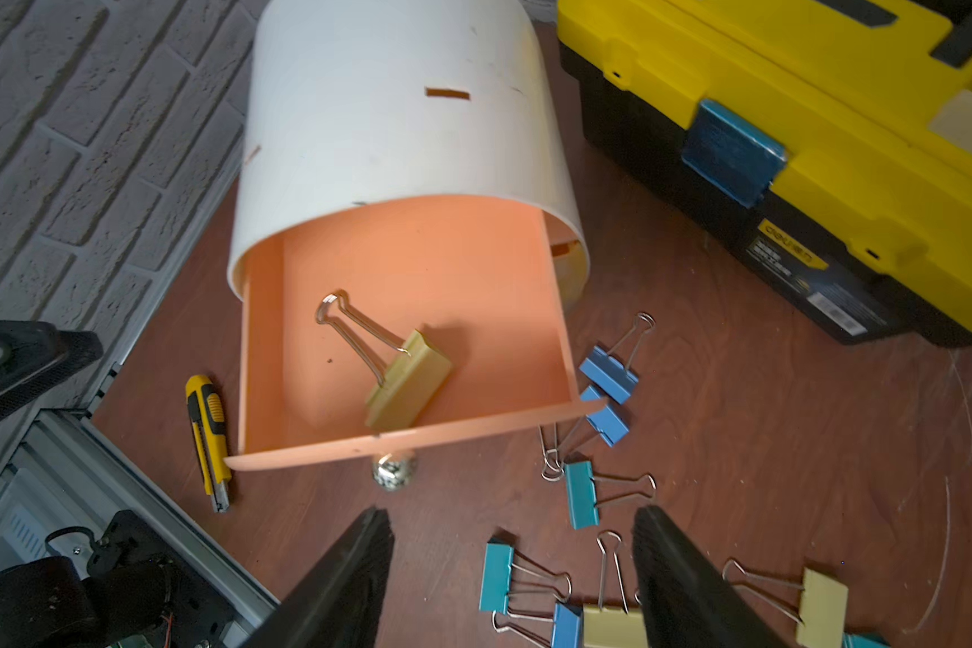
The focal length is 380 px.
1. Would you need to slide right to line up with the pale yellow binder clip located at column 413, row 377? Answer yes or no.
no
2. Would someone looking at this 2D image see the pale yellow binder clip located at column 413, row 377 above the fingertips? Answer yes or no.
yes
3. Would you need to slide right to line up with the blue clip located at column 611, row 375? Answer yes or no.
yes
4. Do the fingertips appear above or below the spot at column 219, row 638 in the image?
above
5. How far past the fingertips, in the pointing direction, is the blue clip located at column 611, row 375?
around 238 mm
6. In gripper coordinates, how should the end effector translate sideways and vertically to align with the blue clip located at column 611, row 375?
right by 90 mm, down by 119 mm
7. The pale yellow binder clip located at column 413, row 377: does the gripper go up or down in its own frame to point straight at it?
down
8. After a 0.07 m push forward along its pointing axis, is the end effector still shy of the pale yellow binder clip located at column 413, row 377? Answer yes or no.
yes
